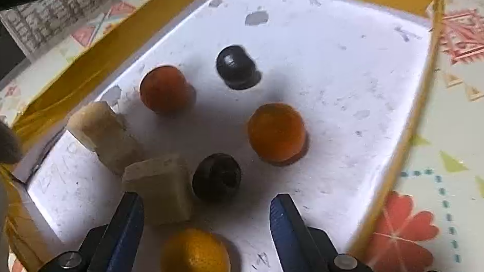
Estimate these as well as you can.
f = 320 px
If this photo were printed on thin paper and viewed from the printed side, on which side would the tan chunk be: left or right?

left

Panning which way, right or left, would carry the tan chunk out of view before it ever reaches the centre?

right

